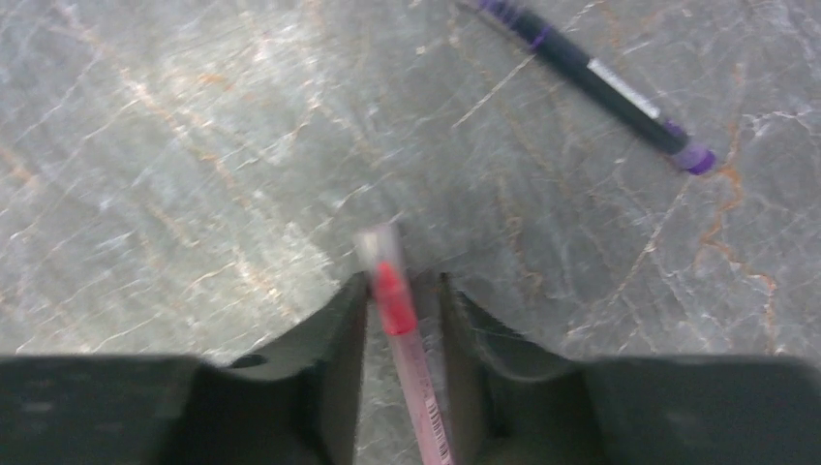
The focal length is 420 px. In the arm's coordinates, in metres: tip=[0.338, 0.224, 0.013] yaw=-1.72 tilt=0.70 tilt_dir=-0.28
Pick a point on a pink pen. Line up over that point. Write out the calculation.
Pink pen: pixel (378, 241)
Where the gripper would land: (403, 279)
Gap right in the image: about -0.009 m
Gap up in the image: about 0.014 m
Image right, in the arm's axes = (cos(yaw), sin(yaw)) = (cos(-1.72), sin(-1.72)) = (-0.149, -0.989)
Image up, in the arm's axes = (-sin(yaw), cos(yaw)) = (0.989, -0.149)
Move = gap right * image right + gap up * image up = -0.009 * (-0.149, -0.989) + 0.014 * (0.989, -0.149) = (0.015, 0.007) m
New position = tip + move = (0.338, 0.224) + (0.015, 0.007) = (0.353, 0.231) m
Length of the move = sqrt(0.015^2 + 0.007^2) = 0.017 m
Lined up to begin with (within 0.02 m)? 0.017 < 0.02, so yes
